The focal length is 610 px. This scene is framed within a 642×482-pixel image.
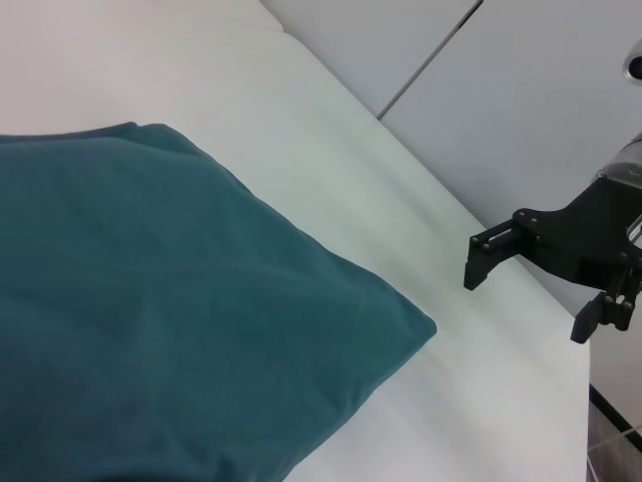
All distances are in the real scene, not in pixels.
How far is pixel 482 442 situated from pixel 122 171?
29.2 centimetres

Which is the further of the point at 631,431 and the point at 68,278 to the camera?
the point at 631,431

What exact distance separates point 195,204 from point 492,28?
1.728 ft

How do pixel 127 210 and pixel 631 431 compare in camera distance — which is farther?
pixel 631 431

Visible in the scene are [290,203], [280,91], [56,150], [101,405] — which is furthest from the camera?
[280,91]

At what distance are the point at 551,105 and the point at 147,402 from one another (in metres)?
0.650

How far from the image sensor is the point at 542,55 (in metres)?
0.738

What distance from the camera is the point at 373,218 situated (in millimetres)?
575

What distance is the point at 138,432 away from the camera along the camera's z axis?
0.798 feet

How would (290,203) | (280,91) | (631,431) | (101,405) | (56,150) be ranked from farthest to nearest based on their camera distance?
1. (631,431)
2. (280,91)
3. (290,203)
4. (56,150)
5. (101,405)

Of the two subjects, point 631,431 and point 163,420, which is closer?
point 163,420

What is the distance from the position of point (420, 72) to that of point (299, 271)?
0.485m

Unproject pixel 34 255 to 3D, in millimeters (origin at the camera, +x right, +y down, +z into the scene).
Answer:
(-124, 5, 273)

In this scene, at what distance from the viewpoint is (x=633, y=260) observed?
0.384m

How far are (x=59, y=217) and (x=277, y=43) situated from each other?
545 mm

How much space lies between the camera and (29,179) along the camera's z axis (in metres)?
0.306

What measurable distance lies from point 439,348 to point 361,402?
0.138 metres

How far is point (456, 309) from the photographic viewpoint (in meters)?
0.550

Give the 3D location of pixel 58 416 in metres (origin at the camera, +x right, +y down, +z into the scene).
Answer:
(-0.094, 0.063, 0.227)

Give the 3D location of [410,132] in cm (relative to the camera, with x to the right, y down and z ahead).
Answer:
(13.1, -15.2, 83.1)

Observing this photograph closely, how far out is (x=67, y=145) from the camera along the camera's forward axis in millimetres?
347

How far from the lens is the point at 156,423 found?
0.251 metres

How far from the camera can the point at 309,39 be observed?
2.826ft
